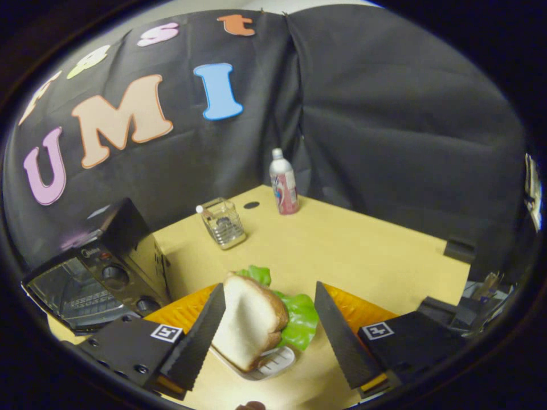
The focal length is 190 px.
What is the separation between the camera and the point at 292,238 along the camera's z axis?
15.91 inches

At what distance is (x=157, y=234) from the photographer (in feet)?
1.751

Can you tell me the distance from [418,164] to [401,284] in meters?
0.597

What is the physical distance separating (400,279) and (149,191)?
0.758 metres

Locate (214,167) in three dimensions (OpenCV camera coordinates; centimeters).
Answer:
(-22.8, -16.8, 68.8)

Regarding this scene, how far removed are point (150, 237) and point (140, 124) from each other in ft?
1.511

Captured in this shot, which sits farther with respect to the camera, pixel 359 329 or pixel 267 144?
pixel 267 144

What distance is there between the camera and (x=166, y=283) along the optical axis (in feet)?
0.960

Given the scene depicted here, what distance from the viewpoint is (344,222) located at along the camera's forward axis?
17.00 inches

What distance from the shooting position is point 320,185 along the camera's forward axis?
1034 millimetres

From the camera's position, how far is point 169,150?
0.563m

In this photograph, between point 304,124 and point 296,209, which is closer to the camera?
point 296,209

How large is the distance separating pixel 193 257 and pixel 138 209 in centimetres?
36.5

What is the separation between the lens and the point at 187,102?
0.539 meters

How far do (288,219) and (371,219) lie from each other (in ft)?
0.709

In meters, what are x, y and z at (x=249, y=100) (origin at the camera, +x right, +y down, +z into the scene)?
(-0.102, -0.514, 0.676)

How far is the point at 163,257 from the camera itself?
36.9cm

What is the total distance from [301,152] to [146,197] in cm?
77.9

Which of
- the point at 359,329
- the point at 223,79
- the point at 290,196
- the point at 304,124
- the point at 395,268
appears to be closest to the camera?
the point at 359,329

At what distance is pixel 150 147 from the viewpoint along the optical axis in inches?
20.43

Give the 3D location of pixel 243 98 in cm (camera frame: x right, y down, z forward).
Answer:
(-12.7, -51.5, 65.9)

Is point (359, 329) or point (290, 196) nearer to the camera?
point (359, 329)

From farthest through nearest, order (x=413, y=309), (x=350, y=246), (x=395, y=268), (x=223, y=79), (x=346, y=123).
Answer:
(x=346, y=123)
(x=223, y=79)
(x=350, y=246)
(x=395, y=268)
(x=413, y=309)
